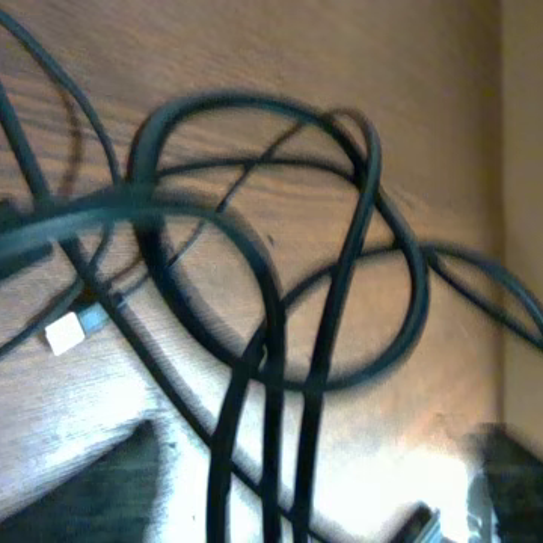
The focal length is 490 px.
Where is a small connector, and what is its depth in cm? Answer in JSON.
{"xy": [85, 319], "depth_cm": 21.0}
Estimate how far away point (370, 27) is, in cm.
41.9
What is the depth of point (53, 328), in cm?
19.9
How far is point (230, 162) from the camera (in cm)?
28.1
